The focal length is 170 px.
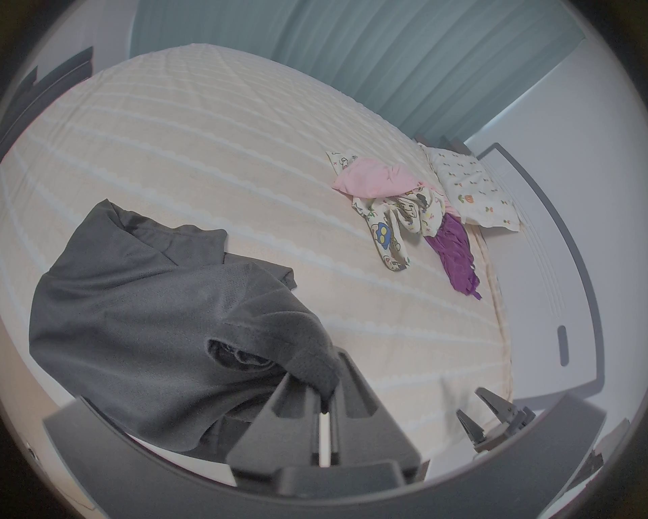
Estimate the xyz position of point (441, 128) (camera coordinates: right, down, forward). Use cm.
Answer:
(98.8, -108.9, 106.8)

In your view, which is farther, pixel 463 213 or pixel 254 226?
pixel 463 213

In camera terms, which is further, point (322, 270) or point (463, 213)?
point (463, 213)

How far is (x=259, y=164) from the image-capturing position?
0.859ft

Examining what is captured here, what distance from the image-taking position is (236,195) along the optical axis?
22.1 cm

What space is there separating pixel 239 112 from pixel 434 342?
635mm

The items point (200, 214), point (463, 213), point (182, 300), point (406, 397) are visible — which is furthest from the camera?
point (463, 213)

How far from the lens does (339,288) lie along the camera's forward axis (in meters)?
0.239

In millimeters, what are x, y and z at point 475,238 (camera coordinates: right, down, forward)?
(780, -108, 717)

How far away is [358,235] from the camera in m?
0.299

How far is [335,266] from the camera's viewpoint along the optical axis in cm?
25.0

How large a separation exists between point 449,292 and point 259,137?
562mm

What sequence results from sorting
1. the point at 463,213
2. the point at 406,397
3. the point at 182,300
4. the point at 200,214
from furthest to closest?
1. the point at 463,213
2. the point at 406,397
3. the point at 200,214
4. the point at 182,300

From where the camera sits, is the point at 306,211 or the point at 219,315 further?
the point at 306,211

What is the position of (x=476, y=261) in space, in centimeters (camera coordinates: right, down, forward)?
(65.8, 0.5, 60.2)

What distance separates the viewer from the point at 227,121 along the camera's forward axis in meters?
0.270

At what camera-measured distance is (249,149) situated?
0.873 ft

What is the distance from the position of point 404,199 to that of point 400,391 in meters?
0.324

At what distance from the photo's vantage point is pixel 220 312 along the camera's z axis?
0.140 m

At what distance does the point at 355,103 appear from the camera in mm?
759

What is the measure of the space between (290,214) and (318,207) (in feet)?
0.173

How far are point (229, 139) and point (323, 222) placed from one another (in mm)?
233
